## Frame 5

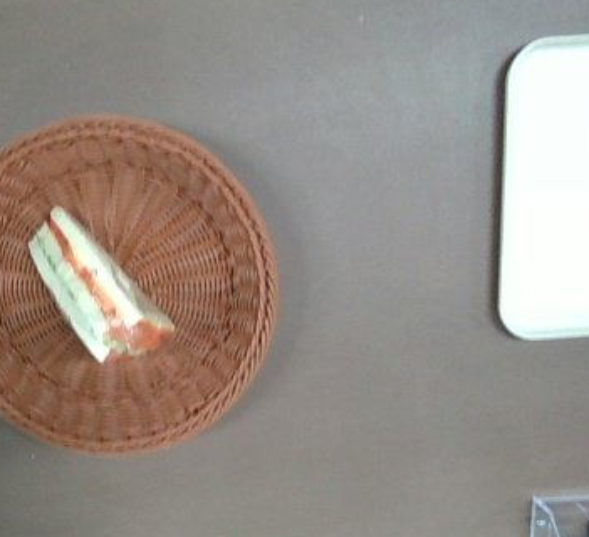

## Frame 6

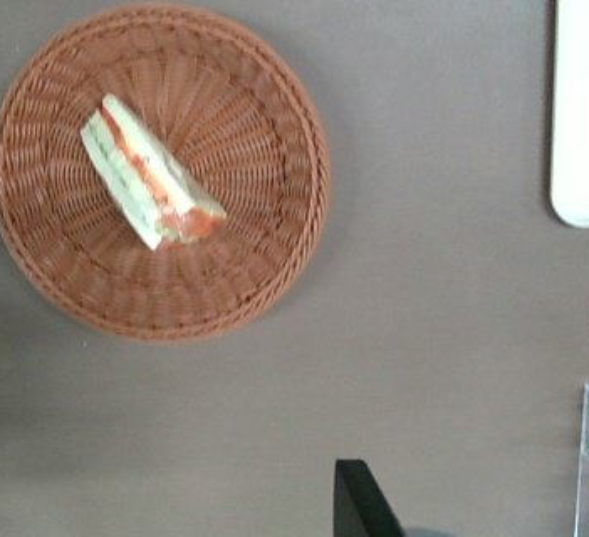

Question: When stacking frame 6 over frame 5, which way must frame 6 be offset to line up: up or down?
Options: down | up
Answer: down

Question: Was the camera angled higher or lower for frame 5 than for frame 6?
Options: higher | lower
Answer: higher

